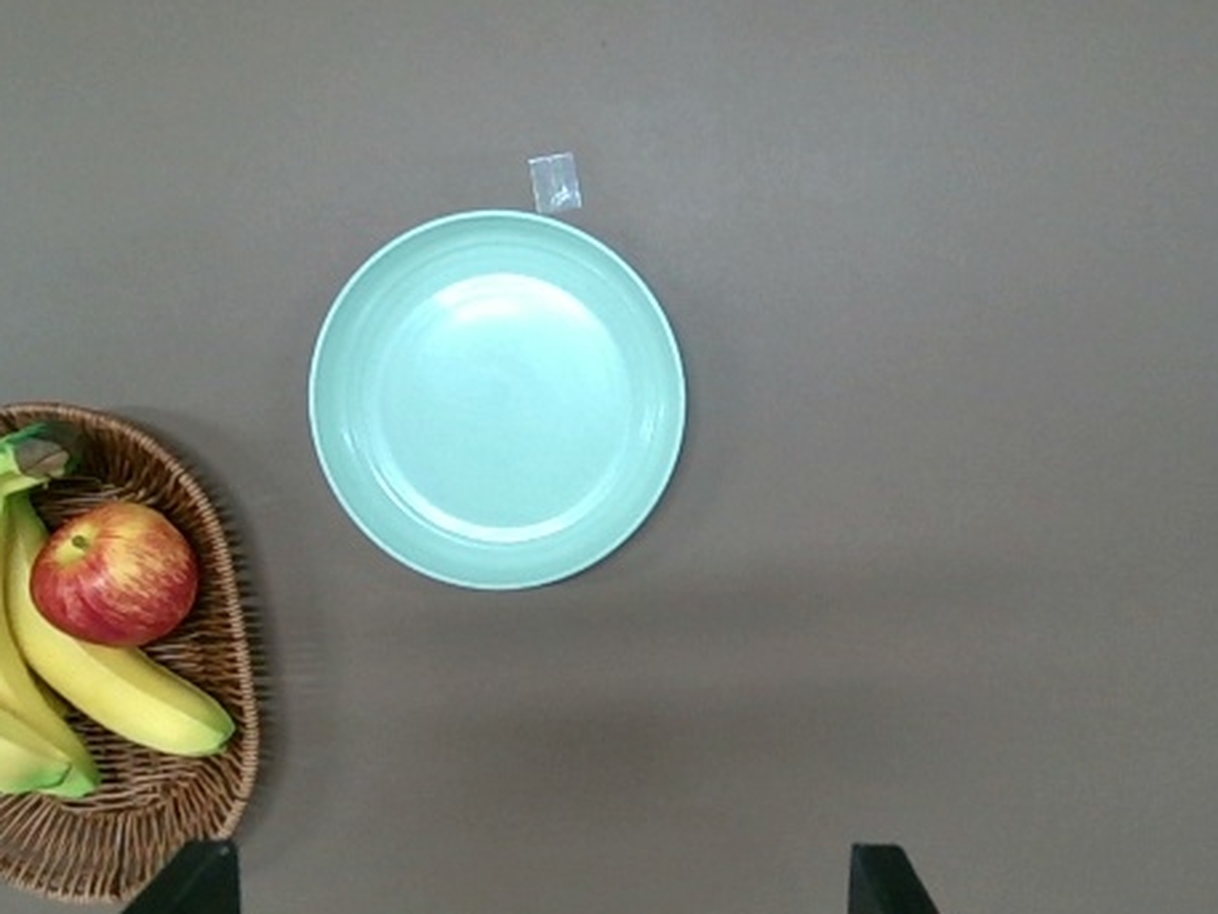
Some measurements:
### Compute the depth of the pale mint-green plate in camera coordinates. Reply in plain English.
0.555 meters, roughly.

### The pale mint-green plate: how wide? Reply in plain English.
About 0.197 meters, judging by the image.

